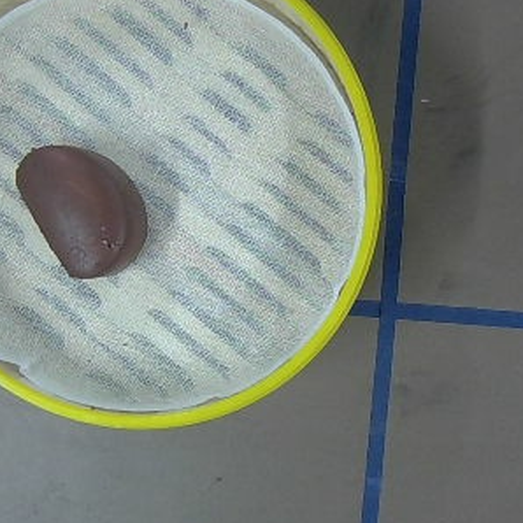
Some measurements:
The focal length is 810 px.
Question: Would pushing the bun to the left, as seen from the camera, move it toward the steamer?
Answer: No

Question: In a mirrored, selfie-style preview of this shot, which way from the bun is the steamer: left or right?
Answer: Left

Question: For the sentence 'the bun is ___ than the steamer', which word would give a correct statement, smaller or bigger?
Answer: Smaller

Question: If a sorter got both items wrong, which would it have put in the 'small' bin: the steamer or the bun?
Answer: The steamer

